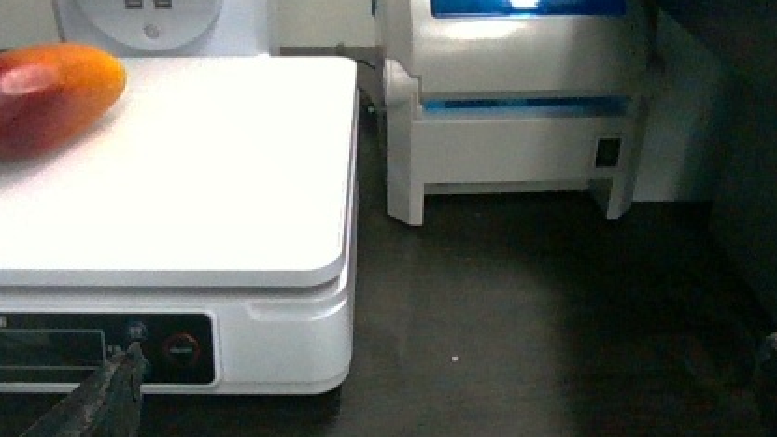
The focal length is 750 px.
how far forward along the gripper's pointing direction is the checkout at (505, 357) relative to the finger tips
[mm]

In the pointing direction, the distance still to close between the jaws and the checkout at (505, 357) is 243 mm.

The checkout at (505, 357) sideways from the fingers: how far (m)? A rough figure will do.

To line the gripper up with the checkout at (505, 357), it needs to move 0.06 m right.

